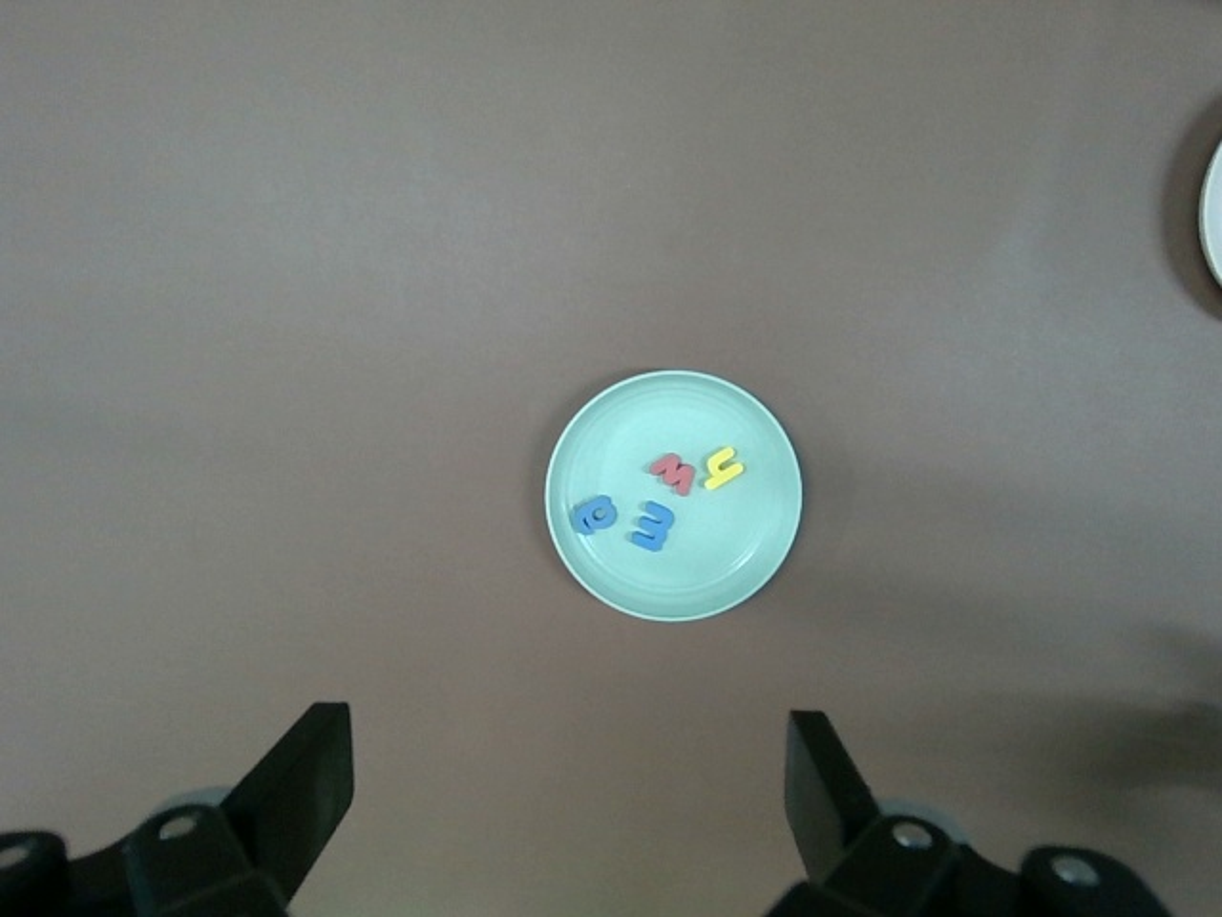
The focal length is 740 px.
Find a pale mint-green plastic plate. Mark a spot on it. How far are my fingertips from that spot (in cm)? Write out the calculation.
Where the fingertips would meet: pixel (570, 746), depth ≈ 16.4 cm
Pale mint-green plastic plate: pixel (732, 533), depth ≈ 59.9 cm
Ahead = object depth - fingertip depth = 59.9 - 16.4 = 43.5 cm
Right of the fingertips ≈ 10.3 cm
Down from the fingertips ≈ -0.8 cm
Total distance = √(ahead² + right² + down²) = √(43.5² + 10.3² + (-0.8)²) = 44.7 cm
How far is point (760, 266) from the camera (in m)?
0.572
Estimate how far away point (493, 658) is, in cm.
63.0
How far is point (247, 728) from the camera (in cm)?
64.5
